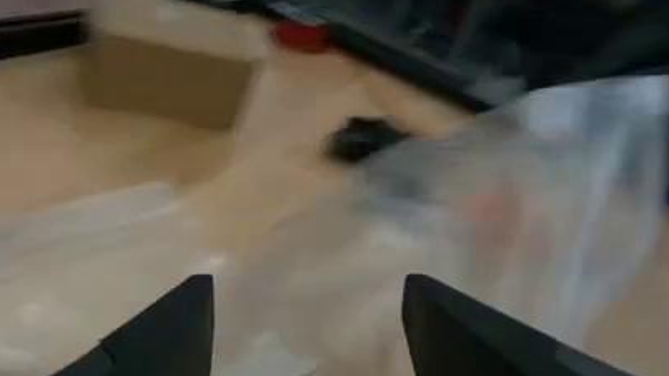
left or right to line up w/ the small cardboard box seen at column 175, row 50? Going by the photo, left.
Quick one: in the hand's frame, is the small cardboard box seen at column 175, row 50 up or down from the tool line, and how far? Shift 0.032 metres up.
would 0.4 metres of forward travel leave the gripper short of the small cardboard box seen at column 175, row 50 No
